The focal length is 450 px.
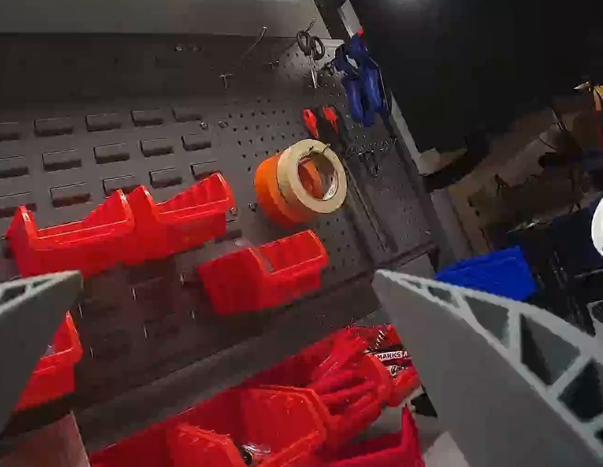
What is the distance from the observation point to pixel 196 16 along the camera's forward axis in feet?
3.00

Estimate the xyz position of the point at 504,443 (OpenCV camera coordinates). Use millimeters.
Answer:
(35, 36, 80)

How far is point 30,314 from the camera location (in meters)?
0.09

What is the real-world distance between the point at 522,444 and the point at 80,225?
0.52 meters

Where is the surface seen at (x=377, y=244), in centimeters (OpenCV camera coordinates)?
(14.8, 2.4, 89.9)

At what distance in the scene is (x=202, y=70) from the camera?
0.75 m

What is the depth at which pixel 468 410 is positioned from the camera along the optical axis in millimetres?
89

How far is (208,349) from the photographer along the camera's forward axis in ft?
2.08

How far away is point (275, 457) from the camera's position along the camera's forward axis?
1.491 ft

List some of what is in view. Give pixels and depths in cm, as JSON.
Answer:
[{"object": "orange tape roll", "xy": [269, 190], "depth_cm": 70.6}, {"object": "dark pegboard", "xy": [275, 106], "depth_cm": 83.5}]

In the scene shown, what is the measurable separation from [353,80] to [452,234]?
0.55 m

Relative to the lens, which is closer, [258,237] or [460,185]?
[258,237]

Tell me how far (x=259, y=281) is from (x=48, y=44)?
0.47 meters

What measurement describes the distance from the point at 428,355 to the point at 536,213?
5.000ft

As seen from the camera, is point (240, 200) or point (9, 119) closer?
point (9, 119)

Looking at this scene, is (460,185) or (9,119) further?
(460,185)

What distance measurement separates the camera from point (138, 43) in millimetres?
680

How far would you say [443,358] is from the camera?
9.3 centimetres
